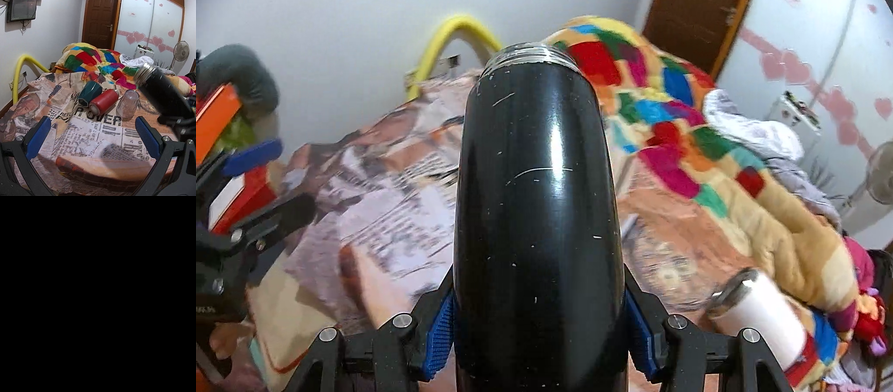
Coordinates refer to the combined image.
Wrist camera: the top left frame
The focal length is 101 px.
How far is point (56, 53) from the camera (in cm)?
180.2
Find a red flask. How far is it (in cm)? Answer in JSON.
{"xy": [103, 101], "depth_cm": 33.4}
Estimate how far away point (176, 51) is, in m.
1.28
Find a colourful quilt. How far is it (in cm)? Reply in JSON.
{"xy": [96, 61], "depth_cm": 83.7}
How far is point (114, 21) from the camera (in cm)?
190.6
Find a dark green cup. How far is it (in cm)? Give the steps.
Position in the image: (89, 92)
Edge pixels: (79, 103), (98, 83)
Apparent size = sqrt((98 - 79)**2 + (103 - 83)**2) = 28 px
Physical size ~ 10.1 cm
Distance = focal length * physical size / apparent size = 101 * 10.1 / 28 = 36.4 cm
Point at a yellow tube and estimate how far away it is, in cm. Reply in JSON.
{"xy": [17, 74], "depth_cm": 90.9}
